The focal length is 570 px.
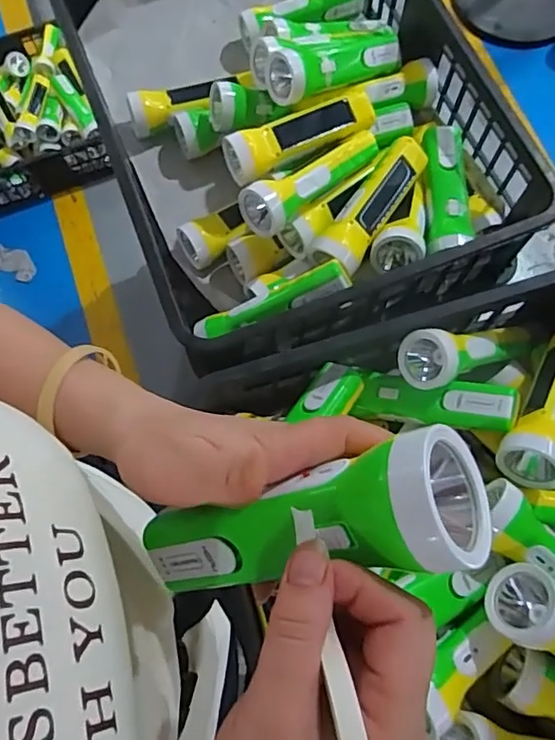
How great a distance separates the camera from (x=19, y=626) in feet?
0.580

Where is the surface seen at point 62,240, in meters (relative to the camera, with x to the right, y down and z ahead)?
(-0.588, -0.355, 1.552)

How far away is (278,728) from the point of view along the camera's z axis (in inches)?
7.13

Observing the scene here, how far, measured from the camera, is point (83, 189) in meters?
1.531

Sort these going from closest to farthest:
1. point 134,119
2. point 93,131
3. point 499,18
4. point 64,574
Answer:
point 64,574
point 134,119
point 93,131
point 499,18

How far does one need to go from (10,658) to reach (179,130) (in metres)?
0.683

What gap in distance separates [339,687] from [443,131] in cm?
63.4

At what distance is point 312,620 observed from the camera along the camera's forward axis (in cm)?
19.3

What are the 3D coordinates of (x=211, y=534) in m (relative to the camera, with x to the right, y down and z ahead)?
(-0.031, 0.077, 0.265)

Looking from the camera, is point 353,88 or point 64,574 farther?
point 353,88

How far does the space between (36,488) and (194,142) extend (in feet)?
2.017

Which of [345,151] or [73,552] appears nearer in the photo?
[73,552]

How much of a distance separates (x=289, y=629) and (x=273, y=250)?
516mm

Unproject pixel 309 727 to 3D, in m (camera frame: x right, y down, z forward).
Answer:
(0.010, 0.115, 0.183)

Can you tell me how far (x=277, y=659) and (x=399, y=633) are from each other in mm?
44

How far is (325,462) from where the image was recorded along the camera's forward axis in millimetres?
247

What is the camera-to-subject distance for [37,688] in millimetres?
174

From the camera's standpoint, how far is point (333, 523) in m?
0.225

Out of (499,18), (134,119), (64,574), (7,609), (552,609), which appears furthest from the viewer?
(499,18)

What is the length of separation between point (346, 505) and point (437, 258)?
379 mm

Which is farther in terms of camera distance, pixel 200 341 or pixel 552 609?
pixel 200 341

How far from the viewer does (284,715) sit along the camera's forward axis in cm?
18.2

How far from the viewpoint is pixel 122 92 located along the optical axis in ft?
2.710
